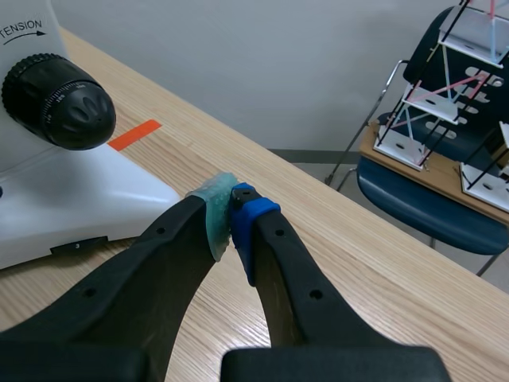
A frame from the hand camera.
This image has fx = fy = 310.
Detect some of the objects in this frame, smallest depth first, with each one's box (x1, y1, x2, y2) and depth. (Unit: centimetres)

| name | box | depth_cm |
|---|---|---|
| white microscope | [0, 0, 179, 268] | 24.8 |
| orange tape strip | [108, 119, 162, 151] | 38.3 |
| dark blue chair | [325, 9, 509, 276] | 83.1 |
| brown wooden board | [360, 122, 509, 225] | 92.5 |

